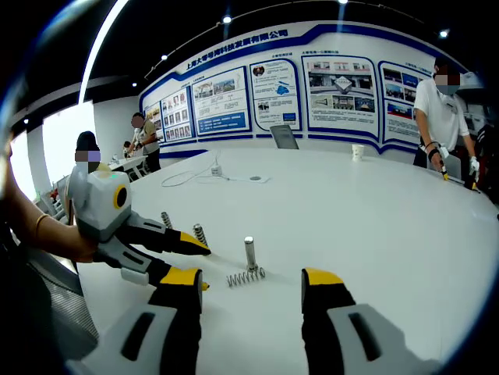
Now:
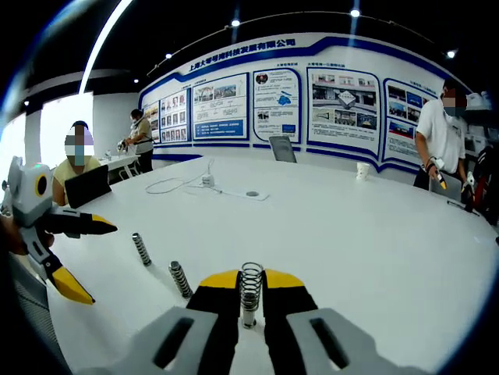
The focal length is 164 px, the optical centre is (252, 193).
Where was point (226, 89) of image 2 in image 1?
[225, 84]
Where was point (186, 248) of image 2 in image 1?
[204, 222]
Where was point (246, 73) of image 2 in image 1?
[243, 67]
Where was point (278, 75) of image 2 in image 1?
[274, 66]
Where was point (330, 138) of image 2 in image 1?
[330, 123]
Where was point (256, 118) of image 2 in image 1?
[257, 109]
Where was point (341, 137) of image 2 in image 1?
[340, 121]
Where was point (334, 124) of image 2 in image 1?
[333, 109]
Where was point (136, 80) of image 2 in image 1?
[134, 84]
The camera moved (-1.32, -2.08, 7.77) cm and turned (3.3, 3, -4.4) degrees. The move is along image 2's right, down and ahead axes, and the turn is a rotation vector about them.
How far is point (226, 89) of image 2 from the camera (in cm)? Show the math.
In image 1: (225, 84)
Lens distortion: too large to triangulate
Estimated depth ≈ 217.5 cm
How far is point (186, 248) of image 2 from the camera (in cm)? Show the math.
In image 1: (204, 222)
Lens distortion: too large to triangulate
Estimated depth ≈ 25.7 cm
